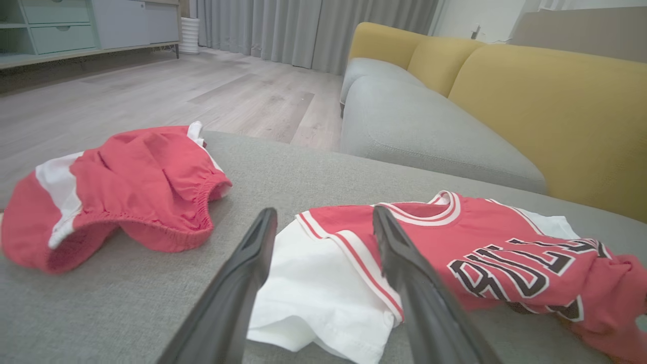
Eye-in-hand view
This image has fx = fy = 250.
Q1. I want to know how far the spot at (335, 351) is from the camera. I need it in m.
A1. 0.170 meters.

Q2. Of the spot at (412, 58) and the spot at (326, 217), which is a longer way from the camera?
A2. The spot at (412, 58).

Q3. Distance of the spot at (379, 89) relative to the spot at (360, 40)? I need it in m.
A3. 1.837 meters.

